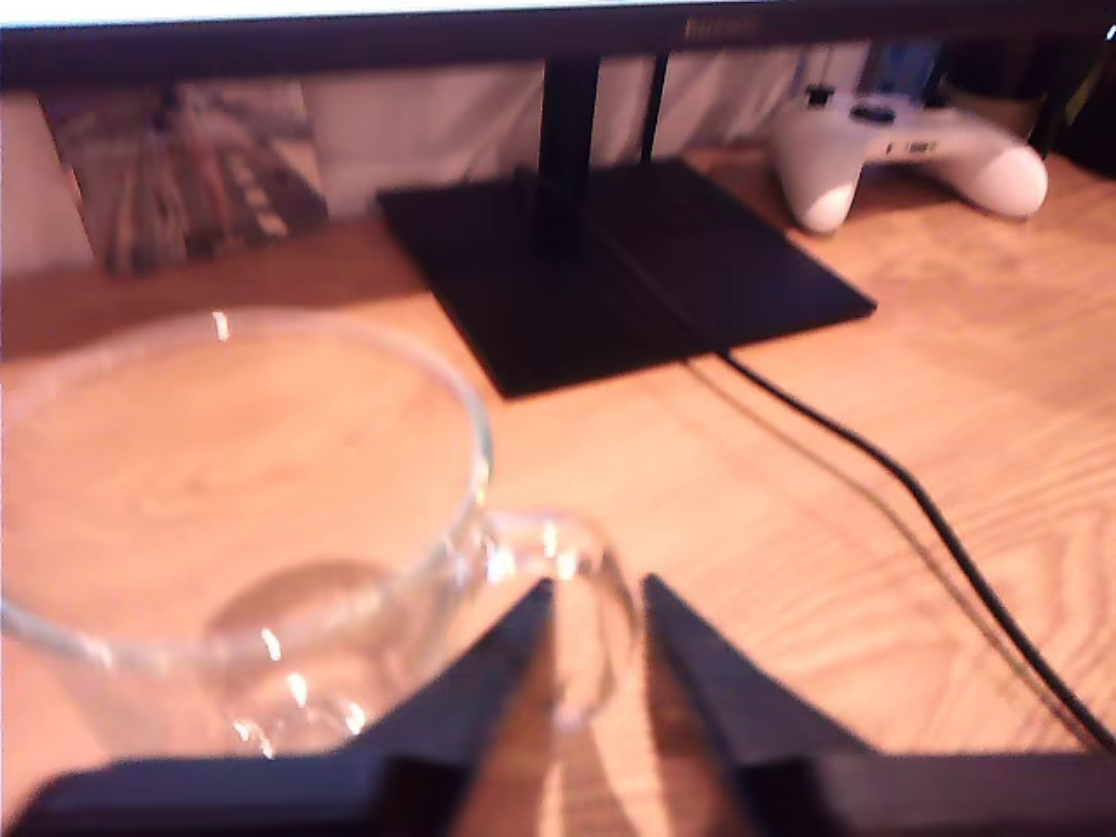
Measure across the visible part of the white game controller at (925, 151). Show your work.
Real span ~ 14.1 cm
Edges: (774, 162), (1024, 144)
Span in the image = sqrt((1024 - 774)**2 + (162 - 144)**2) = 251 px
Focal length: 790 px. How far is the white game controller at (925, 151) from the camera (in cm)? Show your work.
Distance = focal length * real span / span in the image = 790 * 14.1 / 251 = 44.4 cm
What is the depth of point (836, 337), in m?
0.347
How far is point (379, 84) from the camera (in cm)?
38.2
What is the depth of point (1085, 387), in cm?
32.9
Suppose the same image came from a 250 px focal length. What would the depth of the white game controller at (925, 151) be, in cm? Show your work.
Distance = focal length * real span / span in the image = 250 * 14.1 / 251 = 14.0 cm
